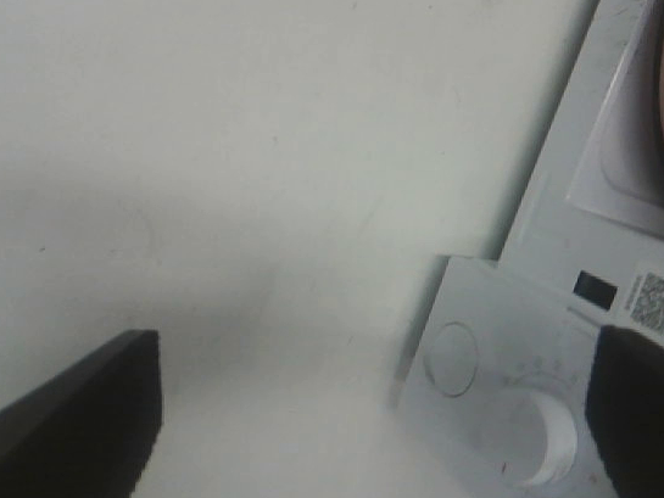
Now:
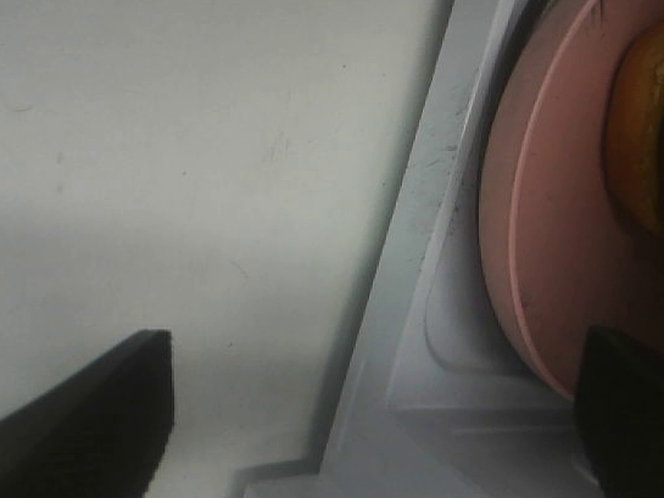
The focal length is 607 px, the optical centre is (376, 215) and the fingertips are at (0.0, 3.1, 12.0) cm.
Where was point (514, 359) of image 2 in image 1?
out of view
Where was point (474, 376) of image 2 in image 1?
[636, 200]
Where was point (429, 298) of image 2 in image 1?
[607, 127]
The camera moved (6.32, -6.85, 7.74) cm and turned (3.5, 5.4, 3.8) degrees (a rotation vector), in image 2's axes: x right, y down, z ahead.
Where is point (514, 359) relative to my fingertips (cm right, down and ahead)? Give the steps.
In image 1: out of view, so can't triangulate
Estimated depth ≈ 27.5 cm
Right of the camera = (x − centre x) × depth / focal length = (514 − 376) × 27.5 / 607 = 6.3 cm
Down from the camera = (y − centre y) × depth / focal length = (359 − 215) × 27.5 / 607 = 6.5 cm
From the fingertips = (right, down, depth) − fingertips = (6.3, 6.5, 27.5) − (0.0, 3.1, 12.0) = (6.3, 3.4, 15.5) cm
Between the fingers? no
